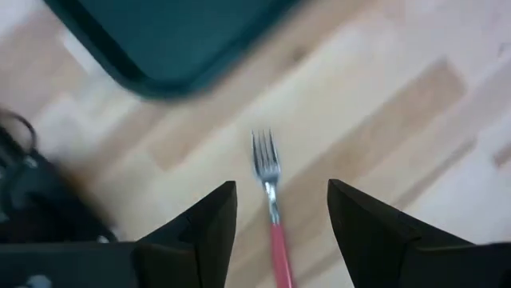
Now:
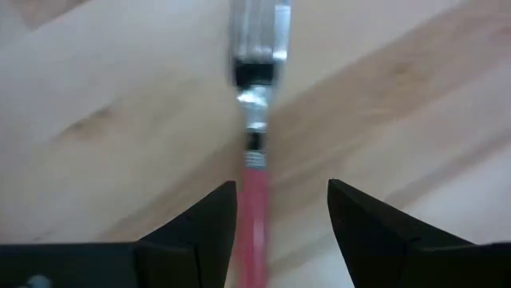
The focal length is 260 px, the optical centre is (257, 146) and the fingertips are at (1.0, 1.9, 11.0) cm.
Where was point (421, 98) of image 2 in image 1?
[362, 168]
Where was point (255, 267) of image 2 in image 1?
[288, 286]
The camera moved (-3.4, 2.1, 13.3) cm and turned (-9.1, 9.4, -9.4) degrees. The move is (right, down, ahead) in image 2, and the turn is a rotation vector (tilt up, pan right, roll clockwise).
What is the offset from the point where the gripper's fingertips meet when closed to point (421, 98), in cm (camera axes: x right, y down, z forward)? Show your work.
Same point in image 1: (362, 168)
Lens distortion: small
With the camera's turn undone = (362, 168) rotated by (9.1, -9.4, 9.4) degrees = (313, 139)
Shift in x = 313 - 421 = -108 px
Pixels from centre = 313 - 257 = 56 px
Depth = (focal length * move right - pixels from centre * move ahead) / shift = (260 * (-3.4) - 56 * 13.3) / (-108) = (-884 - 744.8) / (-108) = -1628.8 / (-108) = 15.1 cm
Right of the camera ~ 9.7 cm
Down from the camera ~ -2.8 cm
Offset = (right, down, depth) - fingertips = (9.7, -2.8, 15.1) - (1.0, 1.9, 11.0) = (8.7, -4.7, 4.1) cm
Between the fingers? no
